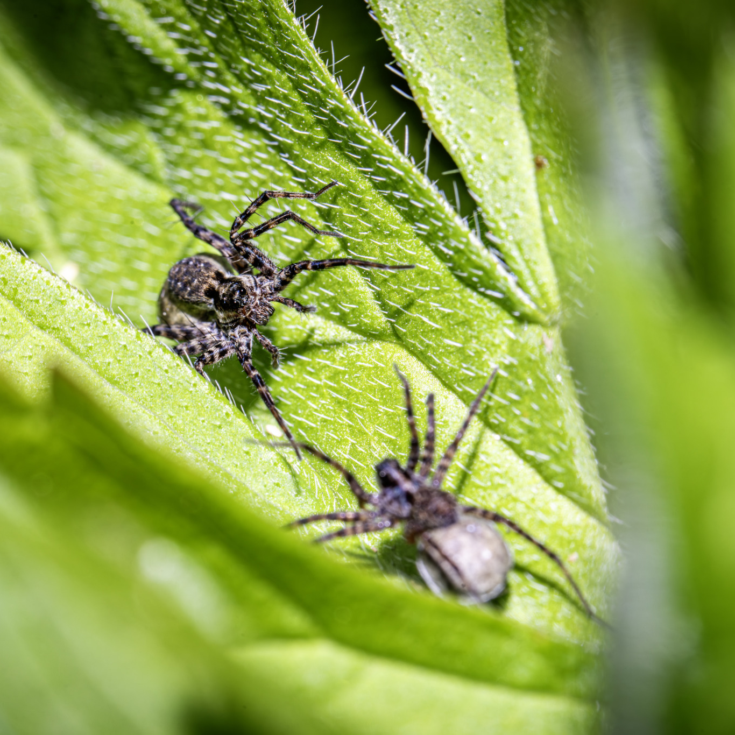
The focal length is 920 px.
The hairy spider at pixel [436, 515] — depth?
4.5 centimetres.
